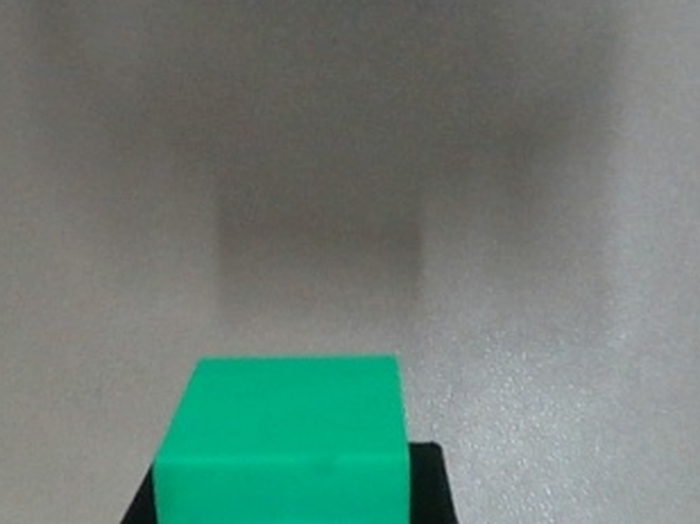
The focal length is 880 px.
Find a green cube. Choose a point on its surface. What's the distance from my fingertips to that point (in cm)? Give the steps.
Where the fingertips would meet: pixel (299, 491), depth ≈ 16.4 cm
Green cube: pixel (284, 463), depth ≈ 11.9 cm
Forward = object depth − fingertip depth = 11.9 − 16.4 = -4.5 cm
Right of the fingertips ≈ 0.1 cm
Down from the fingertips ≈ -2.0 cm
Total distance = √(forward² + right² + down²) = √((-4.5)² + 0.1² + (-2.0)²) = 4.9 cm
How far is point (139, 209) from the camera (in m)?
0.219
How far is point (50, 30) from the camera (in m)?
0.217
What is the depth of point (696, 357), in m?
0.209
